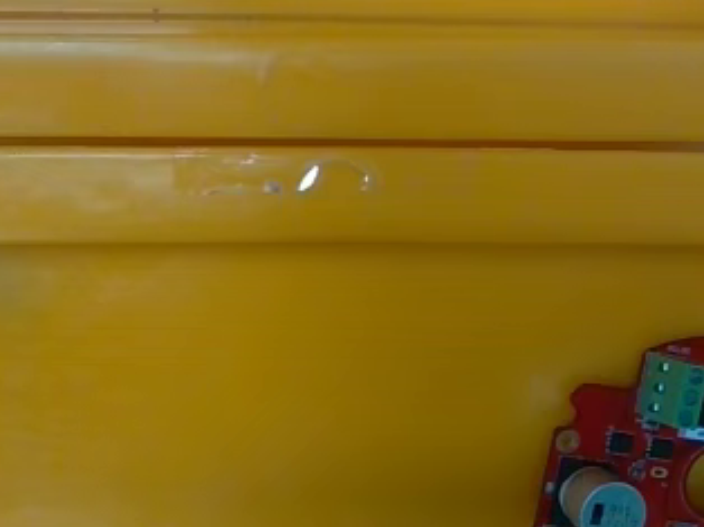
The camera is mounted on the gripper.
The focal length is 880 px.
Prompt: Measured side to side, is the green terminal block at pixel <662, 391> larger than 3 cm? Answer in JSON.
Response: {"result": false}

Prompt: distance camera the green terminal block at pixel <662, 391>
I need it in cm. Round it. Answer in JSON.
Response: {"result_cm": 22}

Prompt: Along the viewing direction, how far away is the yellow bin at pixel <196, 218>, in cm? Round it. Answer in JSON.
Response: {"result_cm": 14}

